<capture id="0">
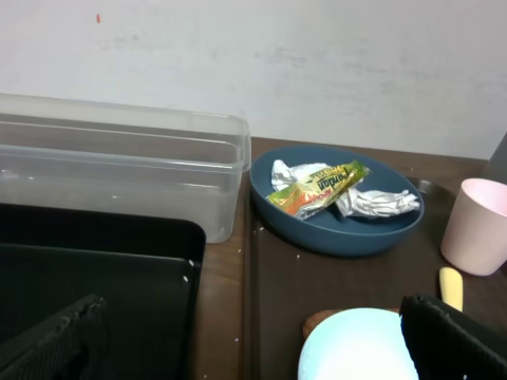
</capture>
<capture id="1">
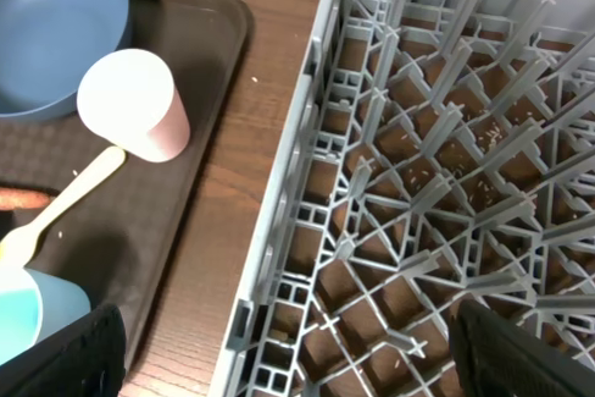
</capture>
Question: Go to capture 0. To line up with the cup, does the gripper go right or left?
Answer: right

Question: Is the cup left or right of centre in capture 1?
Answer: left

